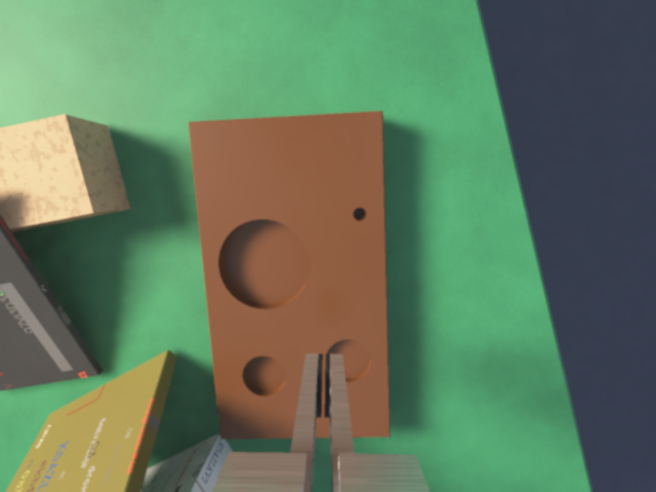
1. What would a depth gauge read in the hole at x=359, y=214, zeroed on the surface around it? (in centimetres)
1.0 cm
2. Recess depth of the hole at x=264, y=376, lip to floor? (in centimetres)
0.5 cm
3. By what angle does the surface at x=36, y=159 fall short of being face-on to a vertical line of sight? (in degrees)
0°
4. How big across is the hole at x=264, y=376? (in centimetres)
2.0 cm
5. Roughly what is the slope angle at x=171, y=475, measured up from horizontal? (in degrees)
90°
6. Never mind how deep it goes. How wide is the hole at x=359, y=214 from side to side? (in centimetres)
0.6 cm
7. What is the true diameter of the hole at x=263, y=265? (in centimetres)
4.0 cm
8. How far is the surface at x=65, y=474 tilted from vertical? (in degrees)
23°
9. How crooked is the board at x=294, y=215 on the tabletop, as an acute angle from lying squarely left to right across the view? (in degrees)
87°
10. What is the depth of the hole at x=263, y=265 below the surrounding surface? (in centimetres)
0.7 cm
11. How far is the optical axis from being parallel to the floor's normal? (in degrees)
9°
